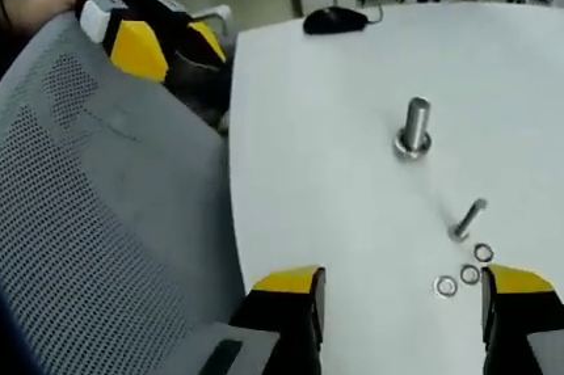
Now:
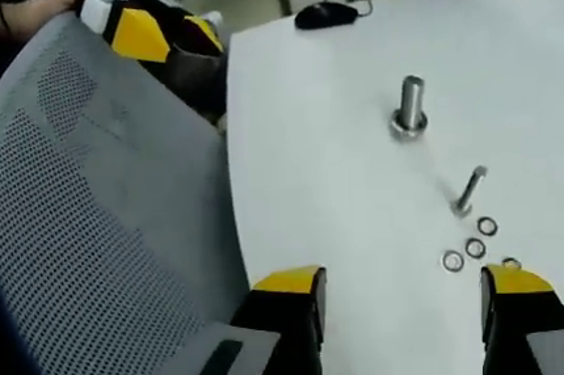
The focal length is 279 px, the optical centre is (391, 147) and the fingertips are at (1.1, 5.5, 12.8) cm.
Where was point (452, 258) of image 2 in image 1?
[446, 283]
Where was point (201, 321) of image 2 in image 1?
[199, 323]
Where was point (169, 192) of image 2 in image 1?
[168, 197]
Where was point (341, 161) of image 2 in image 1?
[342, 178]
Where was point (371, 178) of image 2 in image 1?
[371, 198]
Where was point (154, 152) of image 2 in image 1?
[154, 157]
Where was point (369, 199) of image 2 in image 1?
[368, 219]
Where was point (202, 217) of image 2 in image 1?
[201, 220]
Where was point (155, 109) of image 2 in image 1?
[155, 112]
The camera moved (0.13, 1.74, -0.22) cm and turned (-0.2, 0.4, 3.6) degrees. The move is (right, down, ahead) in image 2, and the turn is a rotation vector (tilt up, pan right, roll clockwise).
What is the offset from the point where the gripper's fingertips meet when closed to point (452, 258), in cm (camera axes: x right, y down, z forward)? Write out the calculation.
Match in image 1: (446, 283)
Lens distortion: too large to triangulate
Estimated depth ≈ 20.5 cm
Right of the camera ≈ 4.8 cm
Down from the camera ≈ 8.8 cm
From the fingertips = (right, down, depth) - fingertips = (4.8, 8.8, 20.5) - (1.1, 5.5, 12.8) = (3.7, 3.3, 7.7) cm
Between the fingers? no
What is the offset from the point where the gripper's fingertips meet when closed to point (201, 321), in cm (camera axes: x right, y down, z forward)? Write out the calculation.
Match in image 1: (199, 323)
Lens distortion: too large to triangulate
Estimated depth ≈ 14.3 cm
Right of the camera ≈ -14.5 cm
Down from the camera ≈ 13.3 cm
From the fingertips = (right, down, depth) - fingertips = (-14.5, 13.3, 14.3) - (1.1, 5.5, 12.8) = (-15.6, 7.8, 1.5) cm
Between the fingers? no
